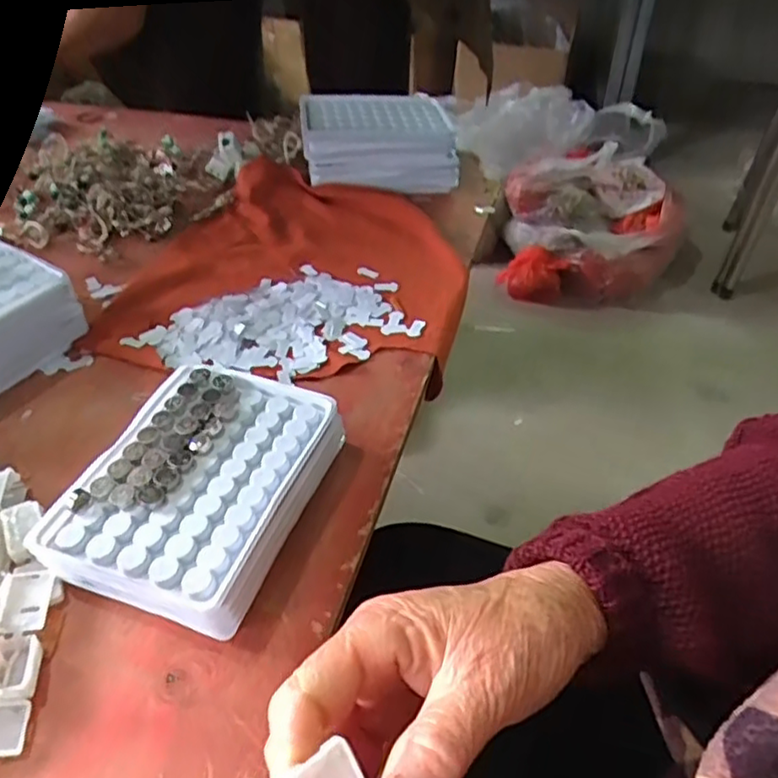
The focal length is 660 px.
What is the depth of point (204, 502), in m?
0.306
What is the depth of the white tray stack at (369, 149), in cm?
60.0
